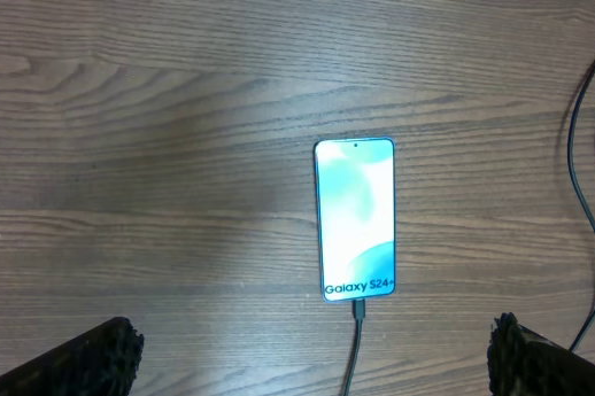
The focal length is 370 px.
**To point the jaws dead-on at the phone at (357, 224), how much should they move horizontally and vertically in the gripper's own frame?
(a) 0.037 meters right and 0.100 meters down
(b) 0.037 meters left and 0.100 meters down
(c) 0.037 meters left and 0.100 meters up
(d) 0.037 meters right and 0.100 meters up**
(a)

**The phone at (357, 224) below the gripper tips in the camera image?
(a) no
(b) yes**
(a)

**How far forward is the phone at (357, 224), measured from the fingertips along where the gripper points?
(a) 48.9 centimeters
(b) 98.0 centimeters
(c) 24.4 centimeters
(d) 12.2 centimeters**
(c)

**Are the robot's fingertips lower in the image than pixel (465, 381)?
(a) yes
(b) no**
(b)

